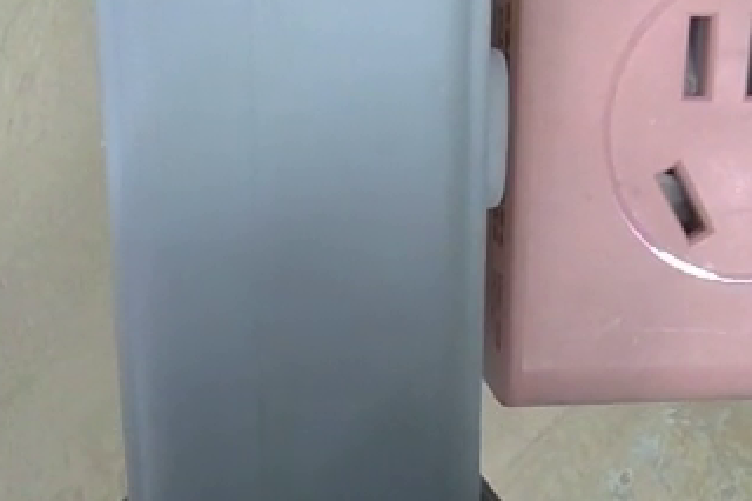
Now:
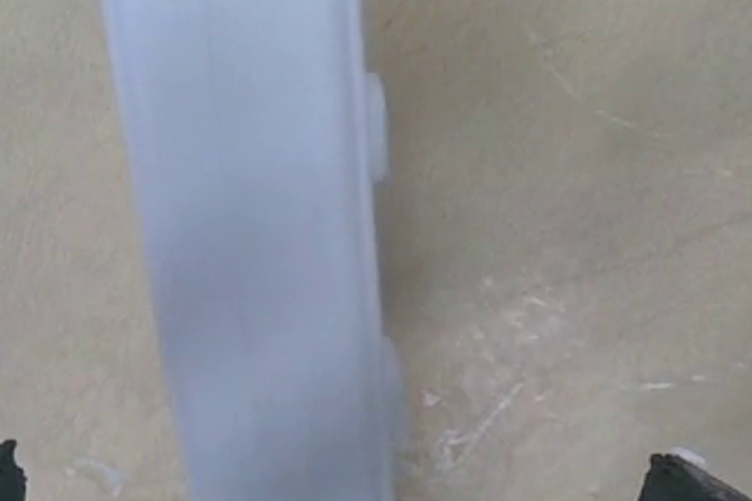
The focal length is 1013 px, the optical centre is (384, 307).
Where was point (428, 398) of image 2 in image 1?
hidden
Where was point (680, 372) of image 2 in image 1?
hidden
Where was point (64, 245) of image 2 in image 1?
out of view
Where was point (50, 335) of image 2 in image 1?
out of view
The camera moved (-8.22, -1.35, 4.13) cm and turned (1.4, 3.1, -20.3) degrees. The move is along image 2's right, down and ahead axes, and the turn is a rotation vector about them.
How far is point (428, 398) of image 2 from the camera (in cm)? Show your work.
Match in image 1: hidden, so can't triangulate
Depth by eye ≈ 22.5 cm
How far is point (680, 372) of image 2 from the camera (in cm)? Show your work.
Match in image 1: hidden, so can't triangulate
Depth by eye ≈ 21.7 cm
